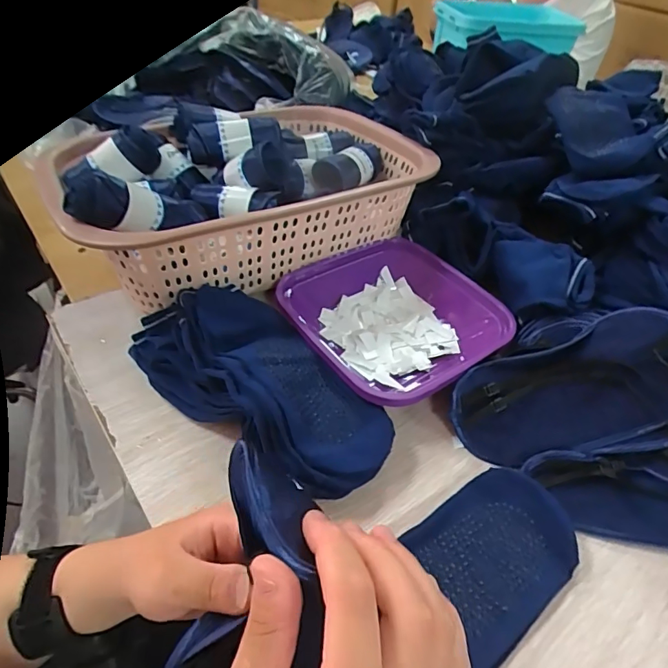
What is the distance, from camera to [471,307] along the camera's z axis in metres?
0.47

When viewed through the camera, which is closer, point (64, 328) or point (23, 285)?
point (64, 328)

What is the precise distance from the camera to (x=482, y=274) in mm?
481

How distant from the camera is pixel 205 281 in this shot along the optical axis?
44.2 cm

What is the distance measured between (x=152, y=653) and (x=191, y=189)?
0.42 meters

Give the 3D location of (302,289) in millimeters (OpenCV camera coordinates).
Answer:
(-32, -46, 483)

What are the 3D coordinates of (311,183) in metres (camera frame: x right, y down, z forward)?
(-0.027, -0.183, 0.571)

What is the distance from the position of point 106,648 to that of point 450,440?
0.28 m

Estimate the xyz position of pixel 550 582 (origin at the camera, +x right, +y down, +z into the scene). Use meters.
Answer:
(0.143, 0.164, 0.309)

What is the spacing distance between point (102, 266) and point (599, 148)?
588 mm

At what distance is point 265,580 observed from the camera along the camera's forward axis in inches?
6.48

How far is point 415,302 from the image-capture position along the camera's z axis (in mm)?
511

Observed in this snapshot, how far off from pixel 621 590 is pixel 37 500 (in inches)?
24.78

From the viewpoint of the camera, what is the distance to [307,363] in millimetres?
394

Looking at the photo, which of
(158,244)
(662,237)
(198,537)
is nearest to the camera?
(198,537)

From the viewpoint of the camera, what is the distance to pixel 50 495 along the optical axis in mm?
589

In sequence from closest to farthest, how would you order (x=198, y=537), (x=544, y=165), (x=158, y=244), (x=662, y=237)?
(x=198, y=537), (x=158, y=244), (x=662, y=237), (x=544, y=165)

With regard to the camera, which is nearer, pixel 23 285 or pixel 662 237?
pixel 662 237

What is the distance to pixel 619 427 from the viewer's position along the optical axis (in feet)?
1.17

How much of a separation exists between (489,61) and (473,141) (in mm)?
173

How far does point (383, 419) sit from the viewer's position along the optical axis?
1.206ft

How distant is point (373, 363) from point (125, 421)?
22.0cm

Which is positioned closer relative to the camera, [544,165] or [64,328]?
[64,328]
